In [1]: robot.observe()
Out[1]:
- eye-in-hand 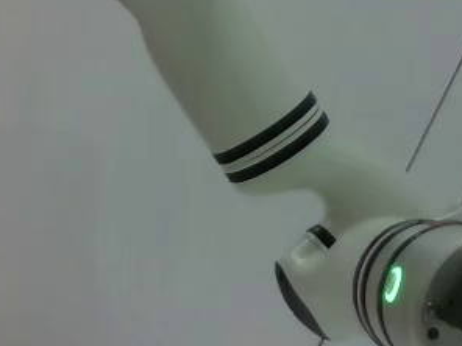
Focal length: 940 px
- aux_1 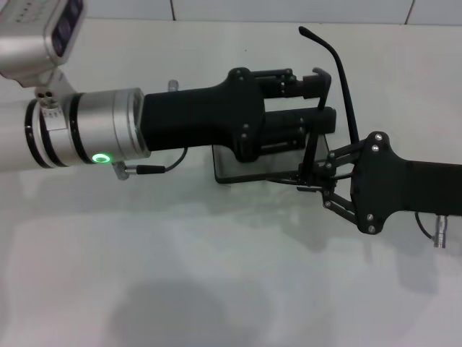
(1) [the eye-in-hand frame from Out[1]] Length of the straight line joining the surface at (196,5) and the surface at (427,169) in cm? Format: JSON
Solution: {"estimate_cm": 36.3}
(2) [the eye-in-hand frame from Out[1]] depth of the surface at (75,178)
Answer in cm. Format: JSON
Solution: {"estimate_cm": 76.5}
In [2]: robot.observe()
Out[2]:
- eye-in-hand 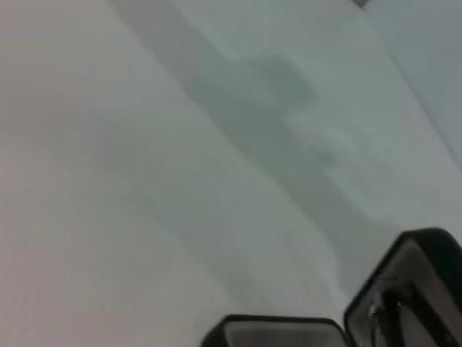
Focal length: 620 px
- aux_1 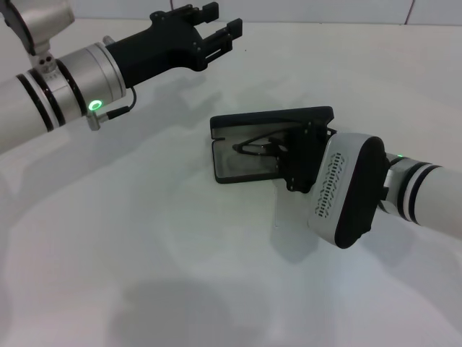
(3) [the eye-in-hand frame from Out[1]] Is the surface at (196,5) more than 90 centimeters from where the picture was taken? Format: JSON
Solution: {"estimate": false}
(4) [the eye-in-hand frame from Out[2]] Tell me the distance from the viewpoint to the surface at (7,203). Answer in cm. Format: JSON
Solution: {"estimate_cm": 20.6}
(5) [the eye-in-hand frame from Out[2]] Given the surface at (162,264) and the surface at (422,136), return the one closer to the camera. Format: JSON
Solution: {"estimate": "surface at (162,264)"}
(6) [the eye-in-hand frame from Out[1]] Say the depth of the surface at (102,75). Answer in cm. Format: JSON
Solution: {"estimate_cm": 76.0}
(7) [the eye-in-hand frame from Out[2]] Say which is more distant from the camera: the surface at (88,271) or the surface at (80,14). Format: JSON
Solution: {"estimate": "surface at (80,14)"}
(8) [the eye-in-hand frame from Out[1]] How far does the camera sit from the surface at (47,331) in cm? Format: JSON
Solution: {"estimate_cm": 76.9}
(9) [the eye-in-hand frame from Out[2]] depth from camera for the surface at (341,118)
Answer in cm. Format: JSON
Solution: {"estimate_cm": 44.9}
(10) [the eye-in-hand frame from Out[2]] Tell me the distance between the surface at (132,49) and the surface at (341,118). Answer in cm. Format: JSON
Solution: {"estimate_cm": 18.1}
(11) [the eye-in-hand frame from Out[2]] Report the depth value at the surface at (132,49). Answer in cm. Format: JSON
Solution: {"estimate_cm": 32.6}
